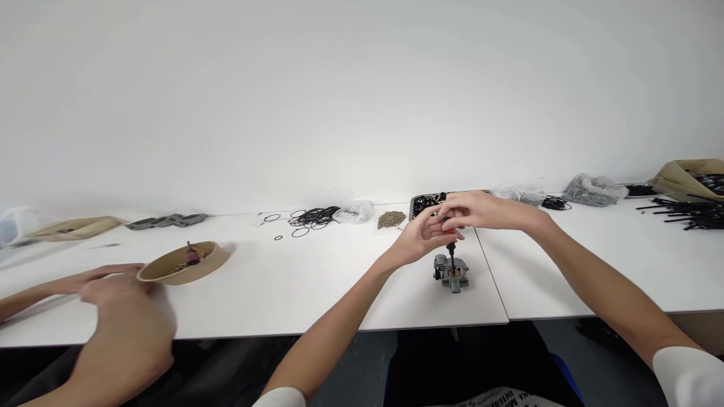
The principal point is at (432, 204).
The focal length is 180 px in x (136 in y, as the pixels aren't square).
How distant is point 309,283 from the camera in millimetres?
526

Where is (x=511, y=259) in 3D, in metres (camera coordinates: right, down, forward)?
(0.197, 0.183, 0.447)

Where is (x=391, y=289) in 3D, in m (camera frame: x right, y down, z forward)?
(-0.090, 0.251, 0.398)

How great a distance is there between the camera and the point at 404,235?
0.268 metres

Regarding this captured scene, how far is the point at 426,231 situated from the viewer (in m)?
0.304

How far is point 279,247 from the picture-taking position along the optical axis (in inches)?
22.67

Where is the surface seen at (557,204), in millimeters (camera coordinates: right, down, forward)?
(437, 2, 628)

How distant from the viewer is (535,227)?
216 mm

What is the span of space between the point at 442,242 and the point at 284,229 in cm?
66.0

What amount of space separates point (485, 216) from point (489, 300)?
0.275m

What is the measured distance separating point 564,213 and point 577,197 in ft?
0.329

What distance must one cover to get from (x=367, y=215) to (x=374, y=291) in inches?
16.57

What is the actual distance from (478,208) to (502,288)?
0.967ft

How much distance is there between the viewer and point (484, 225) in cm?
23.8

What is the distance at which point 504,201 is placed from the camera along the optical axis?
0.751ft

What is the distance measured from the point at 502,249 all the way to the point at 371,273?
349mm

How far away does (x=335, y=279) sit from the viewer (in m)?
0.526

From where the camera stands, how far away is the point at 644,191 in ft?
2.121
